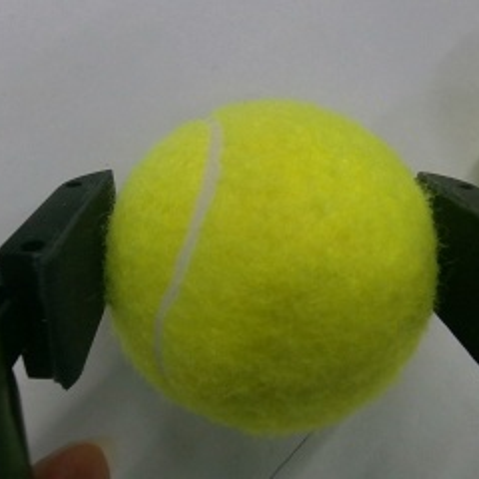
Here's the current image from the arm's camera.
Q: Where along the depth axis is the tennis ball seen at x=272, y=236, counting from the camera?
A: 5.6 centimetres
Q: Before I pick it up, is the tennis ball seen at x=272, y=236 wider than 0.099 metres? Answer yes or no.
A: No
